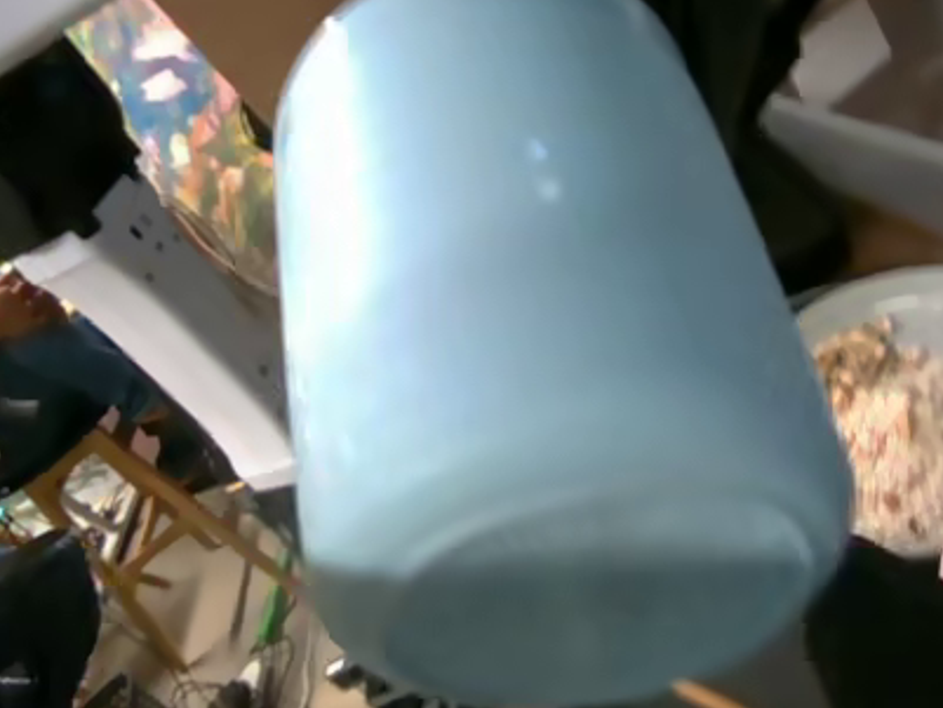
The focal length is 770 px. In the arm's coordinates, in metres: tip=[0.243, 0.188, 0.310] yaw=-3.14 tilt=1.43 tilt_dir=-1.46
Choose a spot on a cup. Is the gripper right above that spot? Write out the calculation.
Cup: pixel (530, 318)
Where the gripper would land: (452, 573)
Error right in the picture ≈ 0.029 m
Error up in the picture ≈ 0.001 m
Picture right, in the arm's axes = (cos(yaw), sin(yaw)) = (cos(-3.14), sin(-3.14)) = (-1.000, -0.002)
Picture up, in the arm's axes = (-sin(yaw), cos(yaw)) = (0.002, -1.000)
Move = error right · picture right + error up · picture up = 0.029 · (-1.000, -0.002) + 0.001 · (0.002, -1.000) = (-0.029, -0.001) m
Goal = tip + move = (0.243, 0.188) + (-0.029, -0.001) = (0.214, 0.187) m
Length of the move = √((-0.029)² + (-0.001)²) = 0.029 m
Lined up (within 0.02 m)? 0.029 ≥ 0.02, so no
